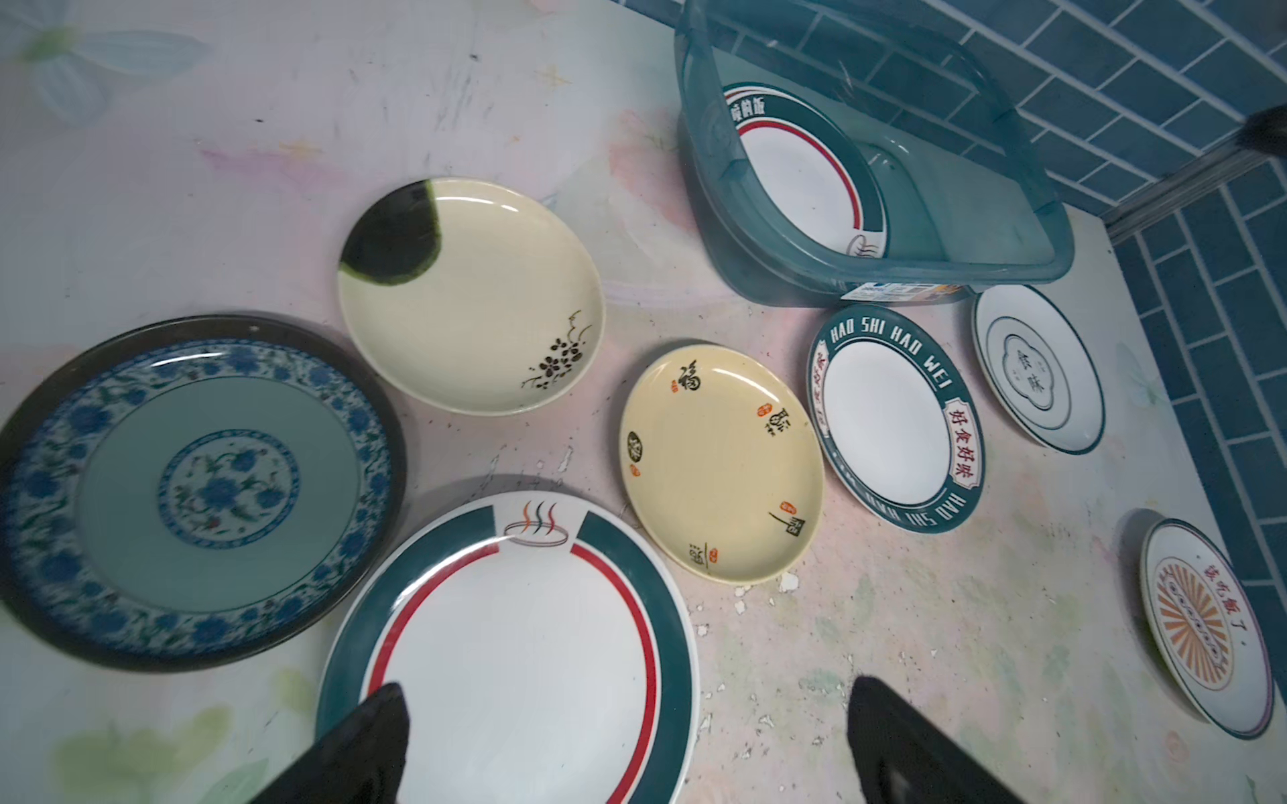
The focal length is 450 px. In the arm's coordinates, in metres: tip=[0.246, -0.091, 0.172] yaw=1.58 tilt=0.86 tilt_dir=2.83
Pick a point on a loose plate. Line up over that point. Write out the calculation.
Loose plate: pixel (523, 641)
Spot straight below the gripper: (523, 635)
Gap right in the image ≈ 0.000 m
Gap up in the image ≈ -0.003 m
Image right, in the arm's axes = (cos(yaw), sin(yaw)) = (cos(1.58), sin(1.58)) = (-0.009, 1.000)
Image up, in the arm's axes = (-sin(yaw), cos(yaw)) = (-1.000, -0.009)
Move = gap right × image right + gap up × image up = 0.000 × (-0.009, 1.000) + (-0.003) × (-1.000, -0.009) = (0.003, 0.000) m
New position = tip + move = (0.246, -0.091) + (0.003, 0.000) = (0.249, -0.091) m
Distance to move = √(0.003² + 0.000²) = 0.003 m
Lined up already (within 0.02 m)? 0.003 < 0.02, so yes
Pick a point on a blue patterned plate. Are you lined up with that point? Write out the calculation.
Blue patterned plate: pixel (201, 486)
Spot straight below the gripper: (523, 635)
Gap right in the image ≈ -0.152 m
Gap up in the image ≈ 0.063 m
Image right, in the arm's axes = (cos(yaw), sin(yaw)) = (cos(1.58), sin(1.58)) = (-0.009, 1.000)
Image up, in the arm's axes = (-sin(yaw), cos(yaw)) = (-1.000, -0.009)
Move = gap right × image right + gap up × image up = -0.152 × (-0.009, 1.000) + 0.063 × (-1.000, -0.009) = (-0.062, -0.153) m
New position = tip + move = (0.246, -0.091) + (-0.062, -0.153) = (0.184, -0.244) m
Distance to move = √((-0.062)² + (-0.153)²) = 0.165 m
Lined up (within 0.02 m)? 0.165 ≥ 0.02, so no
